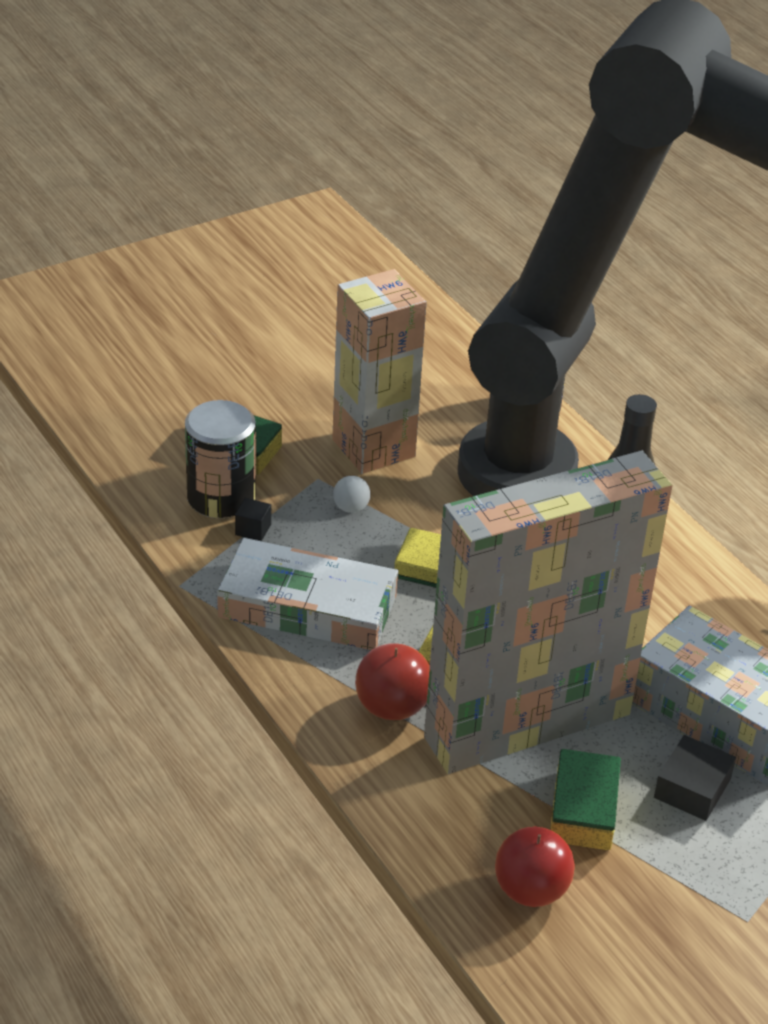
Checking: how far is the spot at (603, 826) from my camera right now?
1.70 meters.
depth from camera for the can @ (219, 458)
1.98 meters.
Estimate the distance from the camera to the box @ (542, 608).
1.69 meters.
